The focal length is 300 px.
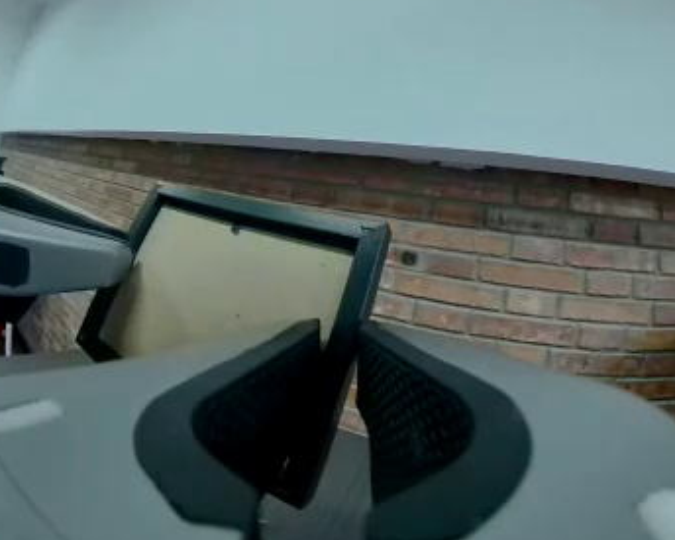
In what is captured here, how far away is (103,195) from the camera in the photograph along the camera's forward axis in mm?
1093

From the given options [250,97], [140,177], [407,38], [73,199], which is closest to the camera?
[407,38]

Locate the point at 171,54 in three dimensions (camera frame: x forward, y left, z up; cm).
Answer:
(76.7, 59.4, 70.5)

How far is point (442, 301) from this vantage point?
2.130 ft

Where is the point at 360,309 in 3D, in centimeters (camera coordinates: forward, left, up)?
(12.3, -0.9, -1.6)

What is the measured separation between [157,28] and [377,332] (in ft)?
4.515

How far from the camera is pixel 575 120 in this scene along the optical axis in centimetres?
41.0

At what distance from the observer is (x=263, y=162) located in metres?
0.792

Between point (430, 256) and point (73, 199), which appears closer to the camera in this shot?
point (430, 256)

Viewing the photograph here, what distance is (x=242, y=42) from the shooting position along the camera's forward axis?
657mm

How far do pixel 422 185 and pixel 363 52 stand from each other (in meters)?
0.339

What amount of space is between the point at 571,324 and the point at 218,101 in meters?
1.015

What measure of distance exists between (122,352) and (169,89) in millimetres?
958

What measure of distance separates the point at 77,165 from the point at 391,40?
5.395ft

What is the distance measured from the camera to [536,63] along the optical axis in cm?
42.0

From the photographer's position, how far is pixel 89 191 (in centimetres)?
114.2

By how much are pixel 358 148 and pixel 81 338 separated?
575 mm

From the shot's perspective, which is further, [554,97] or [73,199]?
[73,199]

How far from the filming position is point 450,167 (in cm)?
62.3

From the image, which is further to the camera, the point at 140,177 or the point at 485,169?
the point at 140,177

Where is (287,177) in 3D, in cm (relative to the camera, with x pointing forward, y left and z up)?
(76.7, 13.7, 24.3)

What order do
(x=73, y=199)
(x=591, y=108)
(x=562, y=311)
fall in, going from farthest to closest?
(x=73, y=199)
(x=562, y=311)
(x=591, y=108)

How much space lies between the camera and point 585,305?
1.790 ft
